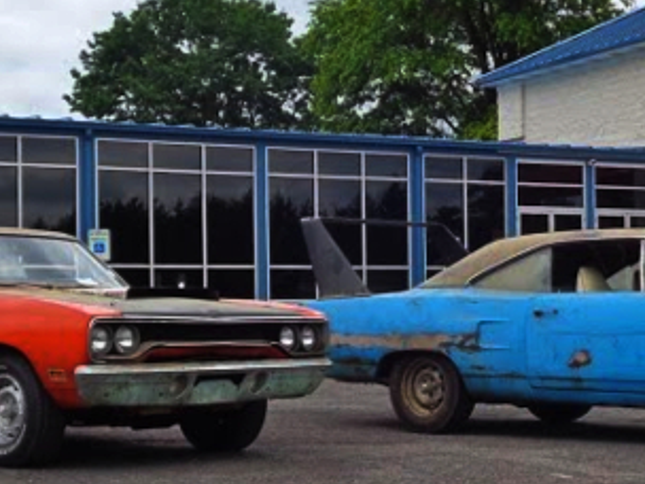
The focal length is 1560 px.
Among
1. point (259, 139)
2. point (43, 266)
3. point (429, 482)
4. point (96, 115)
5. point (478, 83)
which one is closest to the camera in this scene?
point (429, 482)

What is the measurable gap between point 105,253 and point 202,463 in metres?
21.1

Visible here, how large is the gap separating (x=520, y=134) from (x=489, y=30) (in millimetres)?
8949

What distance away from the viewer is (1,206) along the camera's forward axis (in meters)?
30.1

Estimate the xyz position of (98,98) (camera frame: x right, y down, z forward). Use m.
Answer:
(-10.51, -6.74, 73.55)

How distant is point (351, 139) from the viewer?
33.6 meters

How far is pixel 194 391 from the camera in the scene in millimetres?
8977

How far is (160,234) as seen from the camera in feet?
104

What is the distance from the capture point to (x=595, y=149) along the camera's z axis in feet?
119

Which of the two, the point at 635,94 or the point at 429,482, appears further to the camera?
the point at 635,94

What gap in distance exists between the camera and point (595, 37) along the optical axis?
131 feet

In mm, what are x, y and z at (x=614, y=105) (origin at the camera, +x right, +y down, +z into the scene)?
(7238, -3392, 38252)

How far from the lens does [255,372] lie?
30.4 ft

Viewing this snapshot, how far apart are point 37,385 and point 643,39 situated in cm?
2909

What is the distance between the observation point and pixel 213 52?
240ft

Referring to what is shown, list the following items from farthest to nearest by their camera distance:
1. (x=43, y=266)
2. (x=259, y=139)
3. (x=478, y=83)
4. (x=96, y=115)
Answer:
(x=96, y=115)
(x=478, y=83)
(x=259, y=139)
(x=43, y=266)

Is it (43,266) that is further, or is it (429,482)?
(43,266)

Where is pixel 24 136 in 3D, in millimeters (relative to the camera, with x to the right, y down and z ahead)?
(-5757, -2037, 30340)

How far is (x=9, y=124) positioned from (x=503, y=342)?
67.9 ft

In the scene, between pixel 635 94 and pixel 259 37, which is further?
pixel 259 37

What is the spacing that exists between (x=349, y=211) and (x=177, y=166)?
4.11 m

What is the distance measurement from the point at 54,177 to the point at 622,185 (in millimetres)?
13737

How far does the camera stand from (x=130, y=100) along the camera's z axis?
240ft
